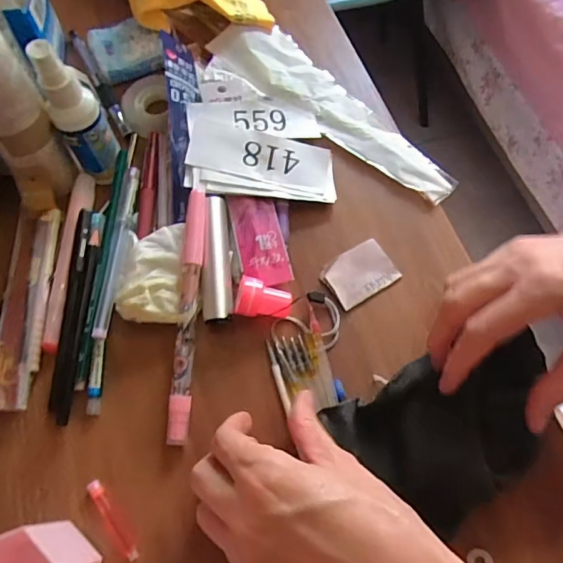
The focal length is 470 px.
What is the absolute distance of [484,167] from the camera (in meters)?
1.414

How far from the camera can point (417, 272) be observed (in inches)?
13.69

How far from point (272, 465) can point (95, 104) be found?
27.0 centimetres

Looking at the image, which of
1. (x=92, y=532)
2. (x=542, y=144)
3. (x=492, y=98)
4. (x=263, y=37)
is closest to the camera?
(x=92, y=532)

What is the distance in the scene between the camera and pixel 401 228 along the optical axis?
0.362m

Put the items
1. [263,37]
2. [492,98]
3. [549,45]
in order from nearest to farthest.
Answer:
[263,37]
[549,45]
[492,98]

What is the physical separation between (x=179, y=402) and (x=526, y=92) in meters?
1.041

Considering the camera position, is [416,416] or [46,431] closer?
[416,416]

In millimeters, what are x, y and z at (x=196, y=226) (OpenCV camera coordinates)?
(-61, -40, 339)

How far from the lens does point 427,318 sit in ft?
1.089

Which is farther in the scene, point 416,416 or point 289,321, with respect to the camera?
point 289,321

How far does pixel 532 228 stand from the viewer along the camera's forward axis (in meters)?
1.374

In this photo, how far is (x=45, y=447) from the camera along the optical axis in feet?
1.025

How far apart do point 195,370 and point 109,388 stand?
6.0cm

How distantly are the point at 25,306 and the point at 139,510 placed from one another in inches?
6.16

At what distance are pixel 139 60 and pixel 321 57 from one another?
16.8cm

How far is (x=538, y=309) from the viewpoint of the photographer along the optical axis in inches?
10.02

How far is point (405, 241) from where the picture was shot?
358 mm

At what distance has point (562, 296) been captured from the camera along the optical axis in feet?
0.817

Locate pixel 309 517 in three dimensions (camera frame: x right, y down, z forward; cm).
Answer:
(1.3, 10.4, 20.9)

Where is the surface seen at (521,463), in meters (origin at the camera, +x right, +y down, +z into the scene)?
(0.138, 0.105, 0.271)

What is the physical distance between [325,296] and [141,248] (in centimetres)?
13.6

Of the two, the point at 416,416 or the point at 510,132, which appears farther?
the point at 510,132
